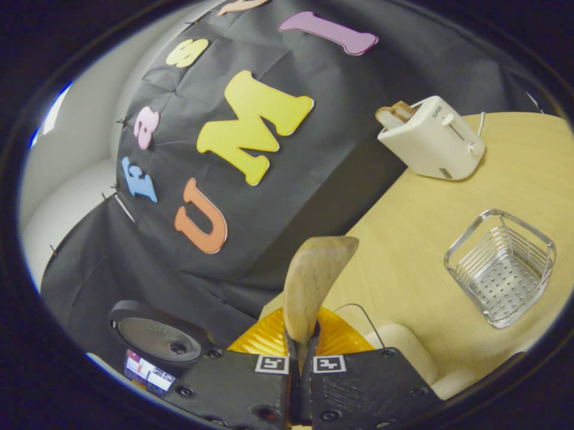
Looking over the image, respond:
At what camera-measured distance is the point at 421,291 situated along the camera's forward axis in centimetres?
23.3

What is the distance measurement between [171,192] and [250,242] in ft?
1.479

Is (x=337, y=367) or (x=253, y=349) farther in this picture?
(x=253, y=349)

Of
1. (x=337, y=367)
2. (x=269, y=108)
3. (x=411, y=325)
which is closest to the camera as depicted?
(x=337, y=367)

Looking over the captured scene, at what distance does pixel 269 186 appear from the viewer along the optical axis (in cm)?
64.3

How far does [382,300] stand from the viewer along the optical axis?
0.296 m

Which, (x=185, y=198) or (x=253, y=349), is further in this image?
(x=185, y=198)

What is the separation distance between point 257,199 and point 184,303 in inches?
32.95

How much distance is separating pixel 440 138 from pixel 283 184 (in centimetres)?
47.2

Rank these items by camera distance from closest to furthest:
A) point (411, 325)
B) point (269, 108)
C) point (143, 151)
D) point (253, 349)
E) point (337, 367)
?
point (337, 367) < point (253, 349) < point (411, 325) < point (269, 108) < point (143, 151)

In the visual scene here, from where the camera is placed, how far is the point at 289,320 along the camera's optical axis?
90 mm

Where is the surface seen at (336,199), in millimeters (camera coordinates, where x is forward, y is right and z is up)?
(608, 155, 59)

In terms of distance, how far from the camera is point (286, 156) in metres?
0.583

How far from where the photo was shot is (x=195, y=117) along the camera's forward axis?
591 millimetres

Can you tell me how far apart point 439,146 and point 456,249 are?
214mm

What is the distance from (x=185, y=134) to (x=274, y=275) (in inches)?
30.22

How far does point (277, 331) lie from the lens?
0.306ft

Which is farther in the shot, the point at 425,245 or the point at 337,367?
the point at 425,245

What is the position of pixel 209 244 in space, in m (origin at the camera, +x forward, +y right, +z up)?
(0.842, -0.355, -0.145)

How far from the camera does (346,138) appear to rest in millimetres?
513

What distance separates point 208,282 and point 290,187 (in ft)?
2.527

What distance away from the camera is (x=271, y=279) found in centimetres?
85.1

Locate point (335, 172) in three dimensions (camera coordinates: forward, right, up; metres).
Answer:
(0.569, 0.143, 0.148)
